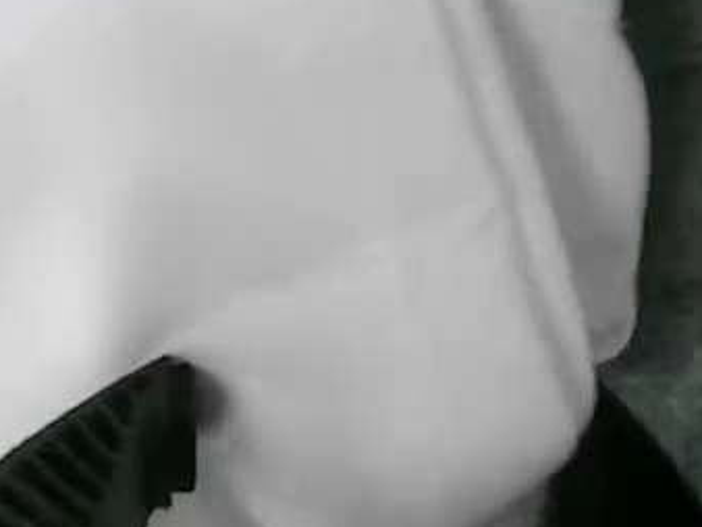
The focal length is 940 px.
Are the camera and the white shirt located at 13,88 separated by more than 20 centimeters? (yes/no)
=> No
Need depth of the surface at 25,384 from the camera. Report lengths in centimetres.
=> Its depth is about 13.0 centimeters.
What distance separates the white shirt located at 13,88 from the surface at 584,297? Report lengths in centimetres.
=> ~7.5 centimeters
